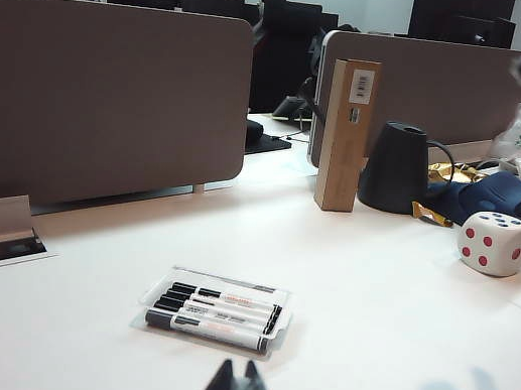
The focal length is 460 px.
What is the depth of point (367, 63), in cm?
84.3
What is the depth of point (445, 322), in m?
0.60
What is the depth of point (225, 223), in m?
0.82
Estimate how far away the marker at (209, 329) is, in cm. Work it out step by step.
Real size ≈ 14.3 cm
Edges: (147, 314), (267, 343)
Size in the image = sqrt((267 - 147)^2 + (343 - 314)^2) = 123 px
Distance = focal length * real size / size in the image = 460 * 14.3 / 123 = 53.5 cm
